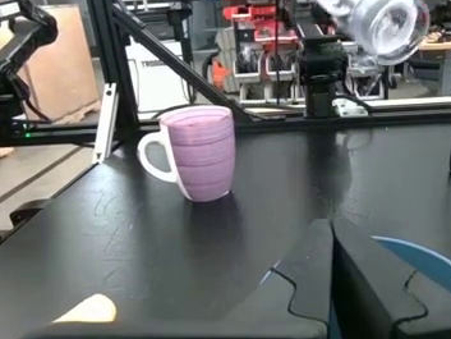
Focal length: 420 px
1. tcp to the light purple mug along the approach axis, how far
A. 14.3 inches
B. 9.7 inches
A
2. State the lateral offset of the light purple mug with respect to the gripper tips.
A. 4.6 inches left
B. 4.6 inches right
A
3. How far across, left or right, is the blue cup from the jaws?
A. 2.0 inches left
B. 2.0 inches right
B
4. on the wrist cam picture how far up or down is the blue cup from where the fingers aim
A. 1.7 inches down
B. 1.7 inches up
A
